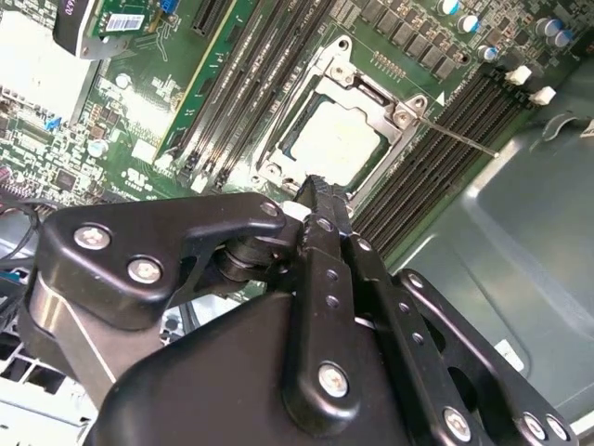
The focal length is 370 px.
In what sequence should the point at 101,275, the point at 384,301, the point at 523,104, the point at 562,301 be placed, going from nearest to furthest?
the point at 101,275
the point at 384,301
the point at 562,301
the point at 523,104

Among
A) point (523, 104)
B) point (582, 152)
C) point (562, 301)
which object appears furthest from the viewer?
point (523, 104)

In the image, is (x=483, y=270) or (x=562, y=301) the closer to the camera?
(x=562, y=301)

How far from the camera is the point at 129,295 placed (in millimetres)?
64

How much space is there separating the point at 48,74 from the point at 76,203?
8.2cm

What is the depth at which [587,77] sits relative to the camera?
0.654 ft

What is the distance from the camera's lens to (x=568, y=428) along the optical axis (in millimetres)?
83

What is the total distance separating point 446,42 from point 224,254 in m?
0.18

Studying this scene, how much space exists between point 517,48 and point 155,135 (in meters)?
0.21

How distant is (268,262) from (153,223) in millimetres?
40

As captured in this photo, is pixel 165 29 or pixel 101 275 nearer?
pixel 101 275

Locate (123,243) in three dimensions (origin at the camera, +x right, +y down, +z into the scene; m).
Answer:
(-0.033, 0.004, 0.072)

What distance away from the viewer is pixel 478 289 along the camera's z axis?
196 millimetres

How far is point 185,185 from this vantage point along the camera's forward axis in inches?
9.36

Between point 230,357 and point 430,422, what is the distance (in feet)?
0.12

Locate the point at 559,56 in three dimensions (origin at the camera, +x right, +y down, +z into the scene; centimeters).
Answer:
(14.8, -9.3, 20.5)

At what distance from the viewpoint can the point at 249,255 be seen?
0.351ft

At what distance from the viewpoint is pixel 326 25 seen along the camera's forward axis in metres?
0.20

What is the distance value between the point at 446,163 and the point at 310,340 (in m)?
0.19

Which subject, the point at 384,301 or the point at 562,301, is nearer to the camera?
the point at 384,301

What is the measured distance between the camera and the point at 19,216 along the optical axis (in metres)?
0.25

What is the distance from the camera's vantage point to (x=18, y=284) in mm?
227

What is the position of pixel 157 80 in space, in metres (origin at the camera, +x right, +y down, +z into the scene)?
(-0.078, -0.079, 0.206)
